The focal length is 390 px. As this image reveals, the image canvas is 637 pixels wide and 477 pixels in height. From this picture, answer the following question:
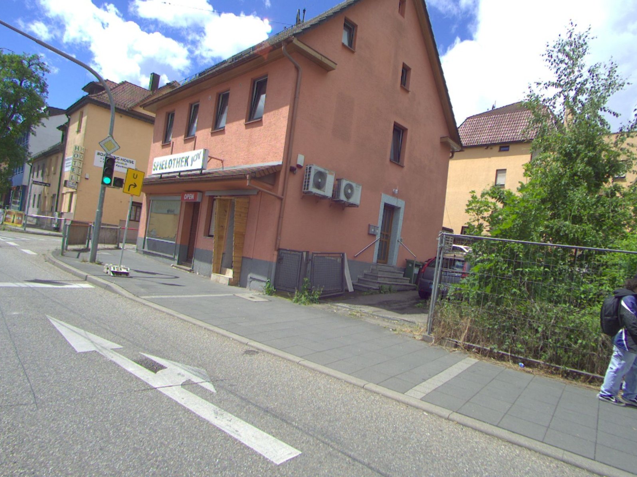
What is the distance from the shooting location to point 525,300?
21.8 feet

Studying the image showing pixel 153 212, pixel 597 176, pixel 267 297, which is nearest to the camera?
pixel 597 176

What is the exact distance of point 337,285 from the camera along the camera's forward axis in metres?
12.4

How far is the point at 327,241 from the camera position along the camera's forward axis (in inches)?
475

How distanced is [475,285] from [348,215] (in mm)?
6057

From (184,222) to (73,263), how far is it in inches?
156

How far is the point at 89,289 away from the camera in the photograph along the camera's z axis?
8.63 m

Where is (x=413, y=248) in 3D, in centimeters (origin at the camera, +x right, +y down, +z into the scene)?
(371, 37, 1516)

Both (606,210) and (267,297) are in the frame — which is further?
(267,297)

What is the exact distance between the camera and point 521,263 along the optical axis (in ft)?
22.7

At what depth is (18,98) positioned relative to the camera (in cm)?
3013

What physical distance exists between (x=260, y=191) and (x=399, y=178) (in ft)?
19.8

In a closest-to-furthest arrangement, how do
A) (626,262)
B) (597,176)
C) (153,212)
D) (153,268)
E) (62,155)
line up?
(626,262)
(597,176)
(153,268)
(153,212)
(62,155)

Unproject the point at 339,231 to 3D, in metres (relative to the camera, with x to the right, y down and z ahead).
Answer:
(0.66, -0.21, 12.33)

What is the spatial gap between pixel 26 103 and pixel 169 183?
24.0m

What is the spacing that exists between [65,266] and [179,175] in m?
5.21

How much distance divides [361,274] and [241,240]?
4192 mm

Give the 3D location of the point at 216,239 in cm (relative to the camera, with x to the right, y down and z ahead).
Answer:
(-312, 3, 1226)

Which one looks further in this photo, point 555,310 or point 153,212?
point 153,212

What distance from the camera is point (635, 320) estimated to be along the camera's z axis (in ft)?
14.9

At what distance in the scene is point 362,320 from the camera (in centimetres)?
842

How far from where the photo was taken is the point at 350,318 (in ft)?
27.8

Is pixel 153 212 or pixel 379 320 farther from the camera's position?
pixel 153 212
